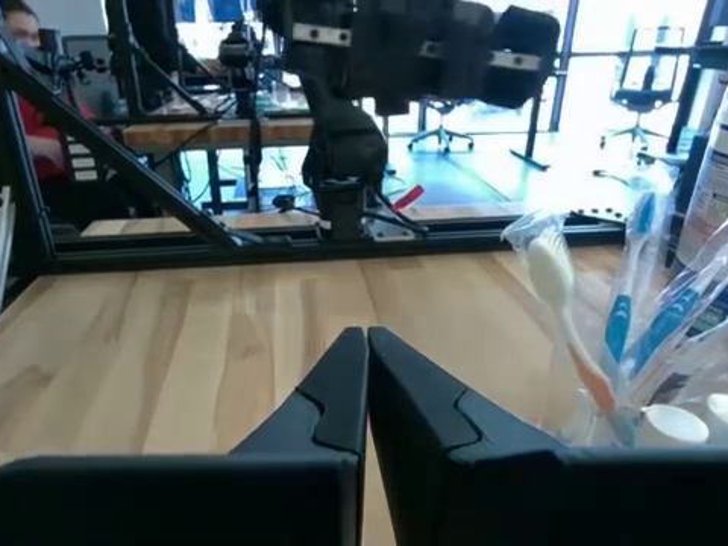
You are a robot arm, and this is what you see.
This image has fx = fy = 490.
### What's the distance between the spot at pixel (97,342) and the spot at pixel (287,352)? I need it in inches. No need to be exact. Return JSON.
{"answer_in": 7}

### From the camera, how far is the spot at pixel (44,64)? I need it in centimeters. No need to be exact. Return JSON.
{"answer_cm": 141}

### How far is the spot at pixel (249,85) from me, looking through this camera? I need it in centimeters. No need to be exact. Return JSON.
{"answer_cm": 147}

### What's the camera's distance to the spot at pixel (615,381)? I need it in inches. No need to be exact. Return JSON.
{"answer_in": 9}

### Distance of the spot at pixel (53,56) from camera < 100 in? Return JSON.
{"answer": true}

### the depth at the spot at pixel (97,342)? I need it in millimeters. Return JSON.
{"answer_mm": 421}

